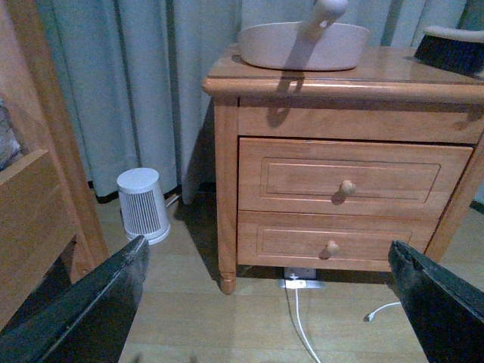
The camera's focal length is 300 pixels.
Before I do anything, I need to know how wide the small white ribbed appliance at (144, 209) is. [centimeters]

11.7cm.

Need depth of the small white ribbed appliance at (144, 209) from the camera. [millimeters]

830mm.

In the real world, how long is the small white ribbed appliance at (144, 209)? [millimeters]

218mm.

